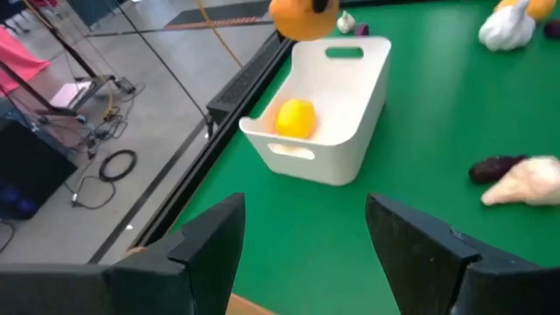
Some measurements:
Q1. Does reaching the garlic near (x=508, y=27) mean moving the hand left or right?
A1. right

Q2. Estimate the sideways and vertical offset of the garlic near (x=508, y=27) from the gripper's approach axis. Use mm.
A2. right: 293; up: 94

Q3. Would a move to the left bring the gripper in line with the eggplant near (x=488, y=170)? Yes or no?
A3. No

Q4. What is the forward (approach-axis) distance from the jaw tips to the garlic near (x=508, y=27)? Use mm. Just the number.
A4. 320

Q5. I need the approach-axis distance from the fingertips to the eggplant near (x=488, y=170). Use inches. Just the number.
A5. 6

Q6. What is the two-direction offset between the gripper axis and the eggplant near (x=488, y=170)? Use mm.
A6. right: 194; down: 49

